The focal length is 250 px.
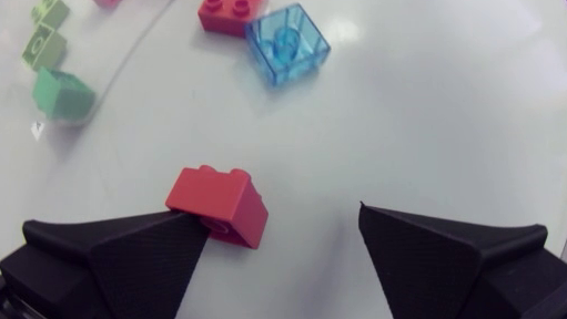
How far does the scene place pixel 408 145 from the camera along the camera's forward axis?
0.133m

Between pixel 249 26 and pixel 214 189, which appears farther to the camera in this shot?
pixel 249 26

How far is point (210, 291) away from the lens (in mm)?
121

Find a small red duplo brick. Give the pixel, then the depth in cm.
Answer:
(219, 203), 8.5 cm

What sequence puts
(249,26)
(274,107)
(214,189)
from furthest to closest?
(274,107), (249,26), (214,189)

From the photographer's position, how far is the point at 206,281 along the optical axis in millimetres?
121

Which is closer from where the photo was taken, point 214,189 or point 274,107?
point 214,189

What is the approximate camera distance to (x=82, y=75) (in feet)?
0.408

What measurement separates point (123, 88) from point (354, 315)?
19.3cm

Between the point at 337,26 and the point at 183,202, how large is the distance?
0.130m

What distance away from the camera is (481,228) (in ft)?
0.164

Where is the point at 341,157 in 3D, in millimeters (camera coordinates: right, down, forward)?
(30, -1, 130)

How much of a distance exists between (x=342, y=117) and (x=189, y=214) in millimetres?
91

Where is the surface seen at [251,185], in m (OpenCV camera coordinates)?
(-0.012, 0.010, 0.094)

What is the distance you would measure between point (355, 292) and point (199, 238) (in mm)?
92

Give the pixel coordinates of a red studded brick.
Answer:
[231, 4]

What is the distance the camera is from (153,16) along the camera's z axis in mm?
130

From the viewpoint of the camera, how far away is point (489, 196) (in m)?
0.134

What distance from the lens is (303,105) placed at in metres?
0.131

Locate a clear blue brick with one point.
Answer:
(286, 43)
